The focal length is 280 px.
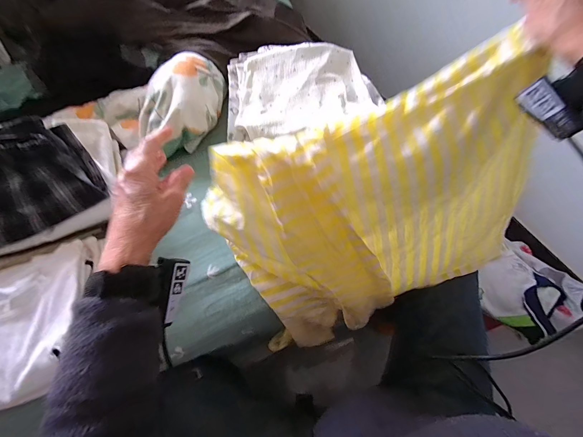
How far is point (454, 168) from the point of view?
36.4cm

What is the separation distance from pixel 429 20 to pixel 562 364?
51.32 inches

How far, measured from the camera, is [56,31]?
0.619 metres

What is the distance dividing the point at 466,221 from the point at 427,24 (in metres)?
1.133

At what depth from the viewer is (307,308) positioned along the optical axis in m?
0.493

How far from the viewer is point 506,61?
331 millimetres

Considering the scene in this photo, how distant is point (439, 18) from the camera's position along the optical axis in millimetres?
1088

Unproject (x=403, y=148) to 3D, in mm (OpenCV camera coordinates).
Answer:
(143, -89, 354)

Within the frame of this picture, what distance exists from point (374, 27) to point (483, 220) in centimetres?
136.7

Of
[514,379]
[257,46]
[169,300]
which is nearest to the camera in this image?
[169,300]

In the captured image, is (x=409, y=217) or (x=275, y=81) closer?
(x=409, y=217)

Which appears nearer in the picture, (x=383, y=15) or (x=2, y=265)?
(x=2, y=265)

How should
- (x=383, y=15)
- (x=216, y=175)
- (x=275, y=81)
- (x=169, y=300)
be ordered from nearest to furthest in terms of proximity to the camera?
(x=169, y=300), (x=216, y=175), (x=275, y=81), (x=383, y=15)

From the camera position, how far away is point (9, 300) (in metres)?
0.383

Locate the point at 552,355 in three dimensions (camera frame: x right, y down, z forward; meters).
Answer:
(0.786, 0.413, 0.840)

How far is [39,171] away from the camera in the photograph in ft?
1.389

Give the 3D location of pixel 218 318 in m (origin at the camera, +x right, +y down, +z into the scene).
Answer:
(-0.117, 0.160, 0.448)

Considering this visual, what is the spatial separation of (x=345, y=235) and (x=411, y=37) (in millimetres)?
1306

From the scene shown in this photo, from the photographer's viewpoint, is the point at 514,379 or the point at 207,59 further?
the point at 514,379

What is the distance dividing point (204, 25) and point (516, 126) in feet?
2.436

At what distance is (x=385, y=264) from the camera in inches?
16.97

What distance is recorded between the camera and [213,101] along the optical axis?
1.946ft

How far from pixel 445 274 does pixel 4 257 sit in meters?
0.701
